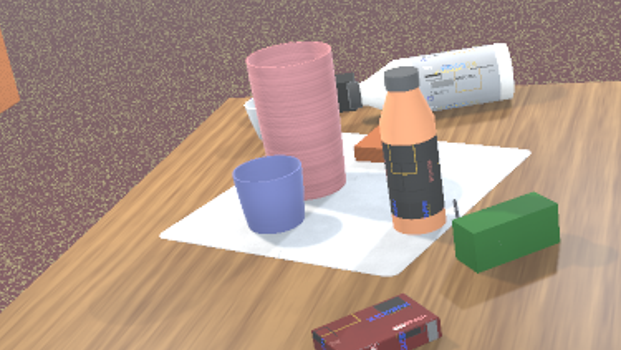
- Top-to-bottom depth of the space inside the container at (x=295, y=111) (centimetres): 13.3
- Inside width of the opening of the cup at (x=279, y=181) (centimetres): 6.1
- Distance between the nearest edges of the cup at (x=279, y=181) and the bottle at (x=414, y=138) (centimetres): 8.3
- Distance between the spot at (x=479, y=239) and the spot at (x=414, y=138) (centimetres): 11.1
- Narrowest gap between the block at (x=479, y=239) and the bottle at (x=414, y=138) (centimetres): 5.8
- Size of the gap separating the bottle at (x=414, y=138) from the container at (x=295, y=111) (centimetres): 9.3
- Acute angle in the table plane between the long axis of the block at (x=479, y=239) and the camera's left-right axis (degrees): 24
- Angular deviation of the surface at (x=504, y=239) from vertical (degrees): 0
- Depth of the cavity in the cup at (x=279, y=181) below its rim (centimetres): 4.5
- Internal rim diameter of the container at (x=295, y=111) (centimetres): 7.8
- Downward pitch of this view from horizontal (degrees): 22
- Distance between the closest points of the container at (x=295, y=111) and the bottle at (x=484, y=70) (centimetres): 12.3
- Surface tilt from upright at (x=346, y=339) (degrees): 90
